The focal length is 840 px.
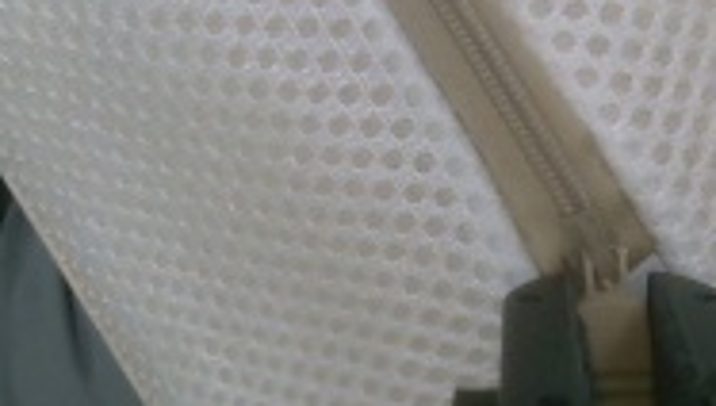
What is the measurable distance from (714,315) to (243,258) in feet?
0.185

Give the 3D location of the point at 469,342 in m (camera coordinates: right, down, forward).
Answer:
(0.013, 0.016, 0.096)

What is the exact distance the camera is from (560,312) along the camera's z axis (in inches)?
3.36

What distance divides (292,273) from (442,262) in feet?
0.061

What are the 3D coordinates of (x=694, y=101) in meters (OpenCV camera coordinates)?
(0.047, -0.015, 0.113)

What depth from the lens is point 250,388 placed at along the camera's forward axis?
0.111 meters

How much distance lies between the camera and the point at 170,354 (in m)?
0.120

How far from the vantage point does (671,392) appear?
0.077 m

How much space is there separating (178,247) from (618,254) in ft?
0.182

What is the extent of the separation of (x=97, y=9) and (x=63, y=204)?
0.038 metres

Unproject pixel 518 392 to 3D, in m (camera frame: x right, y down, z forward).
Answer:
(0.014, 0.017, 0.073)

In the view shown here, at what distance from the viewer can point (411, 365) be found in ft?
0.324

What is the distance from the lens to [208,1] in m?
0.103

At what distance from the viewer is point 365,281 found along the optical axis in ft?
0.327

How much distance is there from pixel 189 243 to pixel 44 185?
0.045m

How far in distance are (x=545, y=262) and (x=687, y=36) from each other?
0.142 ft

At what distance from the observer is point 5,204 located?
264 millimetres

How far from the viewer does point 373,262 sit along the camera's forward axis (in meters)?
0.099
